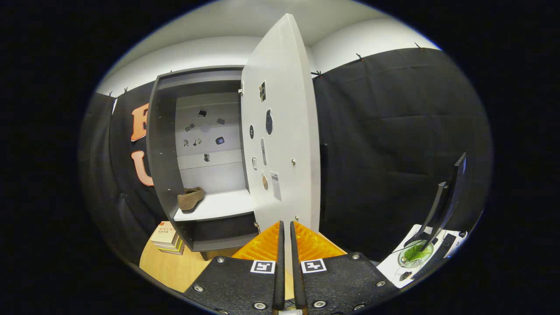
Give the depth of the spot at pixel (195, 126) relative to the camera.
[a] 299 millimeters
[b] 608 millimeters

[b] 608 millimeters

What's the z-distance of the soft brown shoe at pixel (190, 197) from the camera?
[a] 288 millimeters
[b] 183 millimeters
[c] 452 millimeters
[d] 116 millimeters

[c] 452 millimeters

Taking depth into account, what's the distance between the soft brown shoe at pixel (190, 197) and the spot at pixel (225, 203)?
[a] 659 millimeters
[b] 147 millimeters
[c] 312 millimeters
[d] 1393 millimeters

[b] 147 millimeters

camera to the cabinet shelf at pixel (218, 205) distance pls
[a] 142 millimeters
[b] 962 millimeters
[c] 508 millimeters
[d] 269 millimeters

[c] 508 millimeters

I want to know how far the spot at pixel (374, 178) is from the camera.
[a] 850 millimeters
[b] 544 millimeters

[a] 850 millimeters

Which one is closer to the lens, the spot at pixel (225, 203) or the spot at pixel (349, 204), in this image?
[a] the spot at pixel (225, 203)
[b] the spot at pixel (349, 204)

[a] the spot at pixel (225, 203)

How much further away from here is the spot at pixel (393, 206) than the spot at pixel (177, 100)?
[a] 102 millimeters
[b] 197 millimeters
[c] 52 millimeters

[b] 197 millimeters

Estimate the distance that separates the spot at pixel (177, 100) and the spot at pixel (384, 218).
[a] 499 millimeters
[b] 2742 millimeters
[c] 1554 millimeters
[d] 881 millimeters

[c] 1554 millimeters

